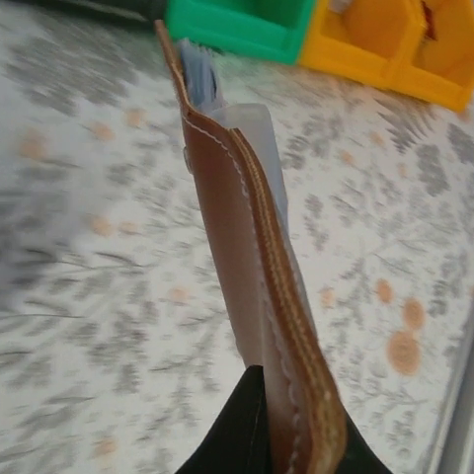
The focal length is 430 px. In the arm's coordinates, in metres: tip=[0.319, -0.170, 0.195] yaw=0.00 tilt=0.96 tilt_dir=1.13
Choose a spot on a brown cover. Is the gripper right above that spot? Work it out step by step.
Brown cover: pixel (288, 365)
Going straight down, the gripper lands at: (116, 405)
Gap right in the picture ~ -0.011 m (as if seen from straight overhead; perspective puts the point's pixel right of the landing spot)
Gap up in the picture ~ 0.003 m
Picture right, in the arm's axes = (cos(yaw), sin(yaw)) = (cos(0.00), sin(0.00)) = (1.000, 0.000)
Picture up, in the arm's axes = (-sin(yaw), cos(yaw)) = (0.000, 1.000)
Move = gap right * picture right + gap up * picture up = -0.011 * (1.000, 0.000) + 0.003 * (0.000, 1.000) = (-0.011, 0.003) m
Target = tip + move = (0.319, -0.170) + (-0.011, 0.003) = (0.308, -0.167) m
Distance to move = sqrt((-0.011)**2 + 0.003**2) = 0.011 m
Lined up (within 0.02 m)? 0.011 < 0.02, so yes
